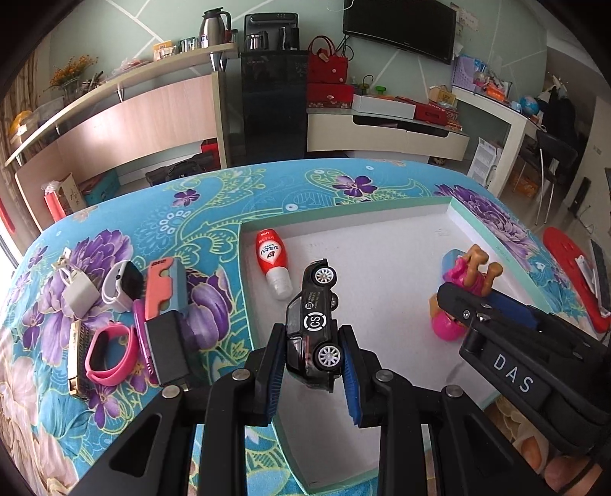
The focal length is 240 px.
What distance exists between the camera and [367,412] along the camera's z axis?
0.065 m

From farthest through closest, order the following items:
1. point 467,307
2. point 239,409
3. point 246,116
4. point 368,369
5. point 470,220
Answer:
point 246,116
point 470,220
point 467,307
point 368,369
point 239,409

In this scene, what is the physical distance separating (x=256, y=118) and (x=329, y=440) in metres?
1.242

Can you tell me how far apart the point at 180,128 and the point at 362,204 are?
130.9cm

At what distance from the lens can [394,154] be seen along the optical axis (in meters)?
1.374

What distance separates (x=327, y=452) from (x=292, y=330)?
3.60 inches

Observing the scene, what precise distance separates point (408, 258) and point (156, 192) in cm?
38.1

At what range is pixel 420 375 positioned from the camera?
0.500 feet

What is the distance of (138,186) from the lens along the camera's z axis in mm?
1187

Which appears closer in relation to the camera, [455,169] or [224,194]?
[224,194]

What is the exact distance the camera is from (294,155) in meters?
1.177

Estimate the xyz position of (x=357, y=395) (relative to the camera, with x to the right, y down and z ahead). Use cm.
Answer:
(1.7, 4.4, 7.3)

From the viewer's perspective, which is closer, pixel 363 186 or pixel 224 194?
pixel 224 194

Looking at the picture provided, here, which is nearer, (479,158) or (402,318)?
(402,318)

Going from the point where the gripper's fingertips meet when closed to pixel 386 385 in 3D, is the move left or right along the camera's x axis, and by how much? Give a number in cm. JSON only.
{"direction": "right", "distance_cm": 2.7}

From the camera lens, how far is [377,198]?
310mm

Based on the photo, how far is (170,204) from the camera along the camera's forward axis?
0.283m

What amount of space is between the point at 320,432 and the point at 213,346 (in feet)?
0.341

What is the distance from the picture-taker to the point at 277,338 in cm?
10.4

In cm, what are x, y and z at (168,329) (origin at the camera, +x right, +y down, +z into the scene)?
(-9.6, 4.1, 13.5)

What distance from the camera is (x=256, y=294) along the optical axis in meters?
0.197

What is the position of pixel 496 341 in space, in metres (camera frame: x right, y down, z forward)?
(0.069, 0.027, 0.064)

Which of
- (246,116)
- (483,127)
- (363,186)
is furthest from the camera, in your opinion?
(483,127)

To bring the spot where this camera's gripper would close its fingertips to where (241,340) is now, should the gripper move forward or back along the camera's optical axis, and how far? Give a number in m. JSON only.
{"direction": "forward", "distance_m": 0.043}

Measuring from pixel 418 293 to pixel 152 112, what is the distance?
4.819 ft

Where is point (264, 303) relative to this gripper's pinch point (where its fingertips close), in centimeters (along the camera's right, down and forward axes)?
(-3.8, -0.6, 6.3)

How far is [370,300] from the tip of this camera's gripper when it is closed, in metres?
0.086
